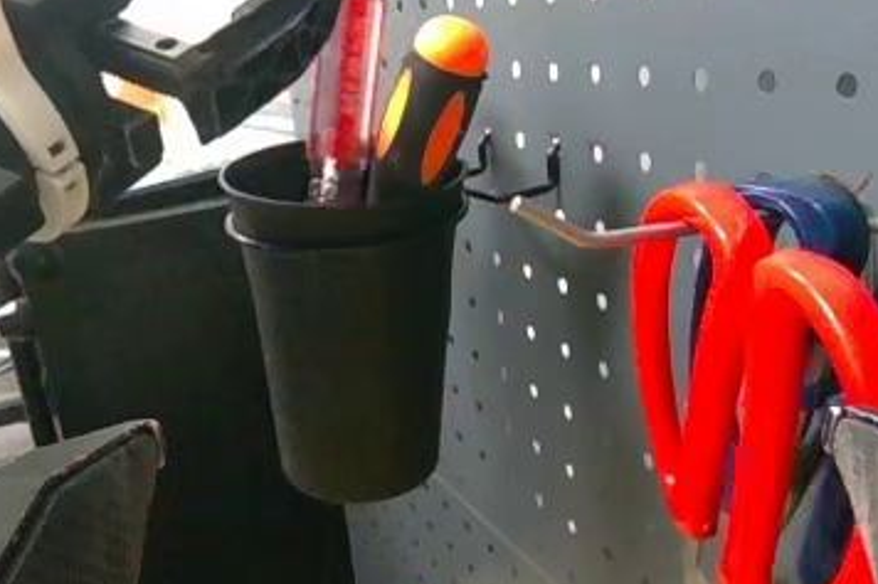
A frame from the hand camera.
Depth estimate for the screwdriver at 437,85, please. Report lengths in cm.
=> The distance between the lens and the screwdriver at 437,85 is 26.5cm.
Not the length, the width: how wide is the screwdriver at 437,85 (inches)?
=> A gripper closing on the screwdriver at 437,85 needs an opening of about 0.9in.
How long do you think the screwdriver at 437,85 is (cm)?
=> At full length, the screwdriver at 437,85 measures close to 5.2cm.
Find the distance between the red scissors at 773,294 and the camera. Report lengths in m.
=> In camera coordinates, the red scissors at 773,294 has a depth of 0.180m.
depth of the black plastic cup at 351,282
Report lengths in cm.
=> The black plastic cup at 351,282 appears at a camera distance of 29.6cm.
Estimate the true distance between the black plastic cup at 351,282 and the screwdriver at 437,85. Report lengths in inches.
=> The estimated distance from the screwdriver at 437,85 to the black plastic cup at 351,282 is 2.6in.
